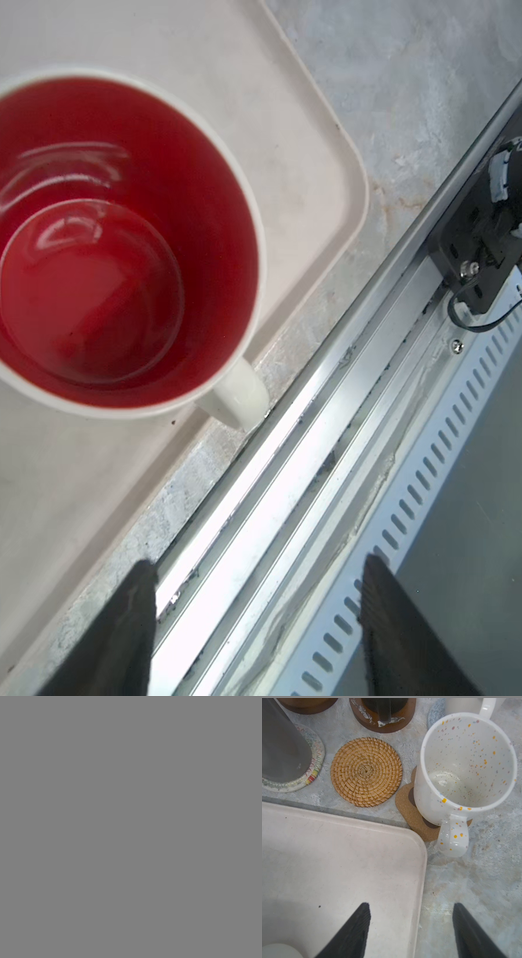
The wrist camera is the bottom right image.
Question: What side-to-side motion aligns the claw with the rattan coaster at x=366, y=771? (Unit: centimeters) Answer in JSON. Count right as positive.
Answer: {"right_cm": -7}

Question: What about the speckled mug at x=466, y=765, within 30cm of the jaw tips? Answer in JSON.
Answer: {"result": true}

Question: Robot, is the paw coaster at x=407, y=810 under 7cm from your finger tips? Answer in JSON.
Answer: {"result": false}

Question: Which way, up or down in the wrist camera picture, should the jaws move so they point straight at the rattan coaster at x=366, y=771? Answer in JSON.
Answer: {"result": "up"}

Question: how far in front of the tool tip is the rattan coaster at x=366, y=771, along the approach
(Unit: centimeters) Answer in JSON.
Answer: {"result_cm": 18}

